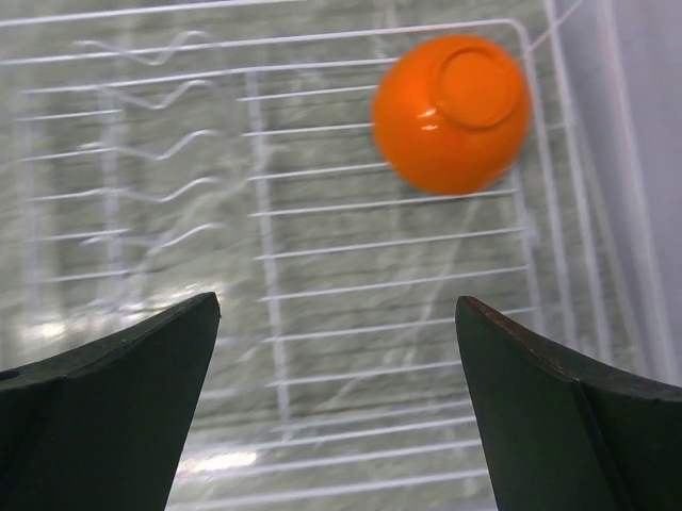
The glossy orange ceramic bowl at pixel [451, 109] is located 17.0 centimeters from the end effector's fingertips.
